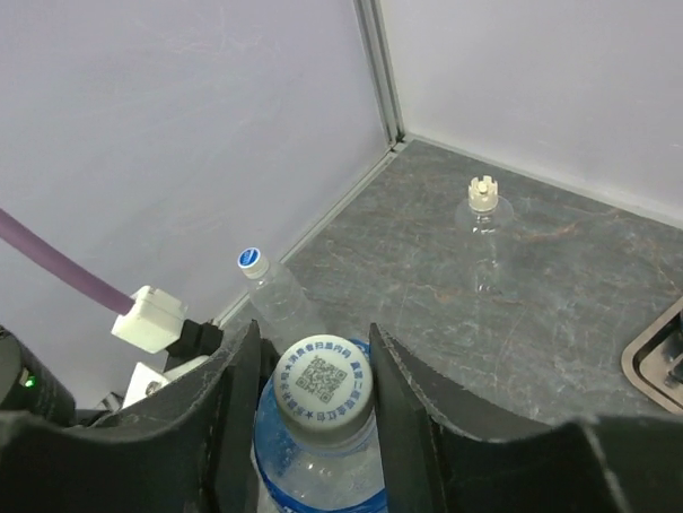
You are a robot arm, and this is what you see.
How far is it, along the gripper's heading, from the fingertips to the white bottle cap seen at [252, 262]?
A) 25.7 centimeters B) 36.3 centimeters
A
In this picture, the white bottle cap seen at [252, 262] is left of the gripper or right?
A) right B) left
B
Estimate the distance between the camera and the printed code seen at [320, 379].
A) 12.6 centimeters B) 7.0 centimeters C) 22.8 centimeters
A
